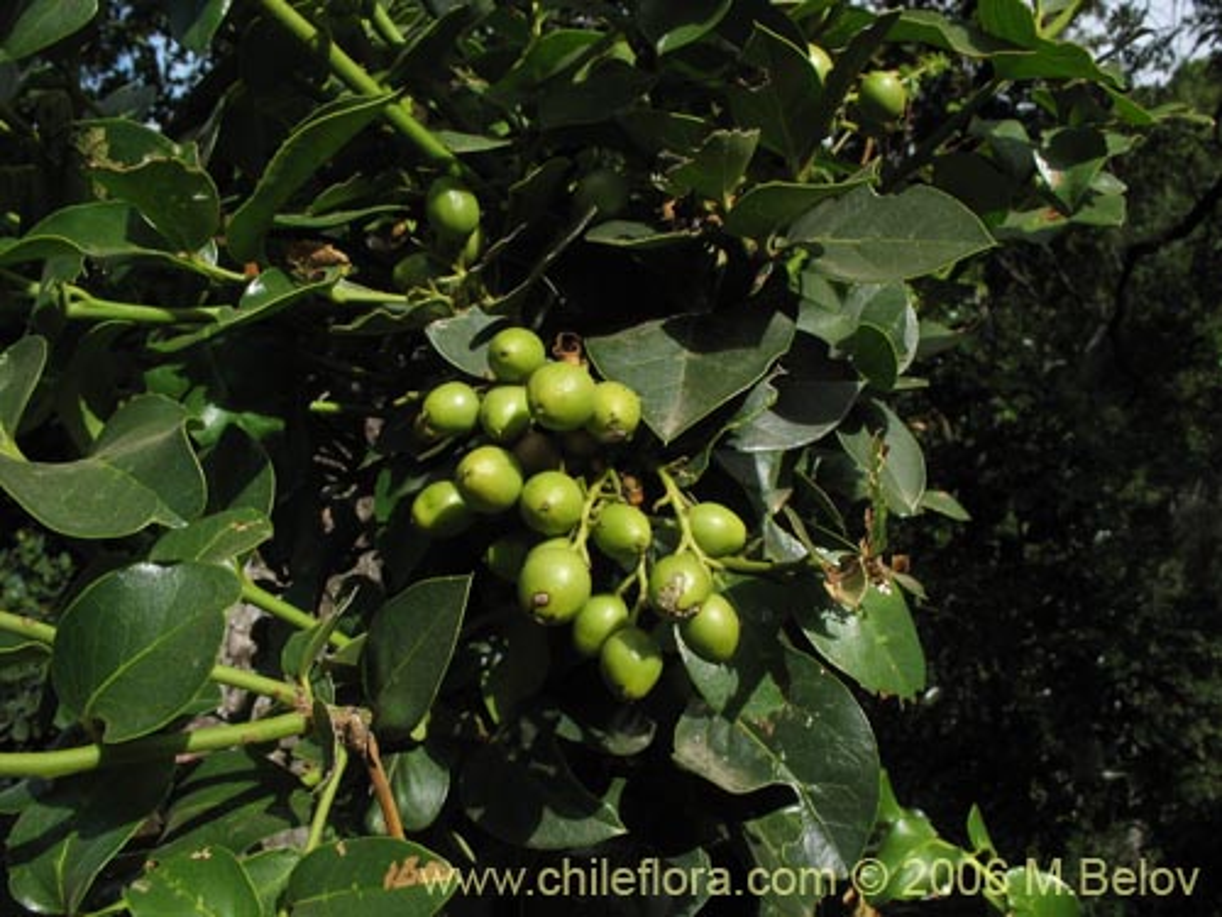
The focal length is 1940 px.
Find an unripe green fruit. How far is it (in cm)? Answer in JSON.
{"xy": [553, 583], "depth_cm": 27.0}
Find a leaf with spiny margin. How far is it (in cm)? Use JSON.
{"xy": [140, 644], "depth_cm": 26.0}
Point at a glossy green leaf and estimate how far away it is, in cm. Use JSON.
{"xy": [795, 759], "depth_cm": 28.9}
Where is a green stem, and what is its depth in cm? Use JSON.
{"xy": [287, 612], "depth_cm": 30.5}
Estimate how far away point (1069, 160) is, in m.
0.333
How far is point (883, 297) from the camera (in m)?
0.314
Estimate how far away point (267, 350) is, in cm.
32.0
